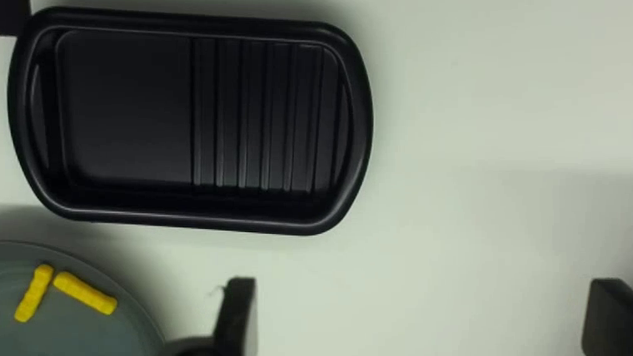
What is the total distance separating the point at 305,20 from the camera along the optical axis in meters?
0.444

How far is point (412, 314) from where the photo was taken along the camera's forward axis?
1.652 feet

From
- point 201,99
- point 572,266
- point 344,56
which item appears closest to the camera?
point 344,56

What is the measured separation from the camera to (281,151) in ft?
1.522

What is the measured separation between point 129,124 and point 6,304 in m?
0.197

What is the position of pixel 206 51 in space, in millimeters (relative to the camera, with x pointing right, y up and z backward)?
(-79, 91, -443)

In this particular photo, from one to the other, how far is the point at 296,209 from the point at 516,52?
195 mm

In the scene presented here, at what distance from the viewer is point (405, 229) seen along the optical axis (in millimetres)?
484

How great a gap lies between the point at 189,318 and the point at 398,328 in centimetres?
17.7

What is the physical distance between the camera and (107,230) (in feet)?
1.613

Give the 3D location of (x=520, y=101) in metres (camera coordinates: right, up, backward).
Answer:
(0.148, 0.055, -0.454)

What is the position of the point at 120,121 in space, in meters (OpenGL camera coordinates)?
(-0.149, 0.042, -0.464)

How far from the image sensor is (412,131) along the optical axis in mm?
463

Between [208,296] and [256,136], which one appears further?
[208,296]

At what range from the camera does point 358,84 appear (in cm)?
43.0

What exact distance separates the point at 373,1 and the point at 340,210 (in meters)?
0.151

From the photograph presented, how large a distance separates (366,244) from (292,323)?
0.095 meters

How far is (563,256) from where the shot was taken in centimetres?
48.6

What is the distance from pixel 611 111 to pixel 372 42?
0.593ft

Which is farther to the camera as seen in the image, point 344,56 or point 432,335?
point 432,335

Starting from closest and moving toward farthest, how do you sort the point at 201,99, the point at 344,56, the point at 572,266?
1. the point at 344,56
2. the point at 201,99
3. the point at 572,266

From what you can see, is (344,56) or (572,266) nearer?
(344,56)

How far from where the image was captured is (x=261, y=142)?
1.522ft
